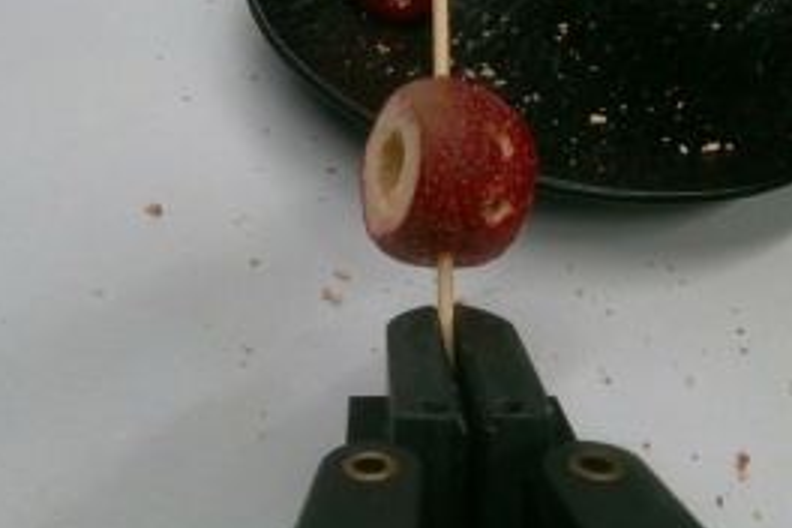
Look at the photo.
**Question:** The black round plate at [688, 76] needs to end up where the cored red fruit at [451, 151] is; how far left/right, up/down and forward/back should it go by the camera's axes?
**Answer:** Left by 9.4 cm, down by 6.1 cm and back by 13.6 cm.

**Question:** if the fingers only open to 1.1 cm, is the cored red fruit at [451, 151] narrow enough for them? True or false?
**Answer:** False.

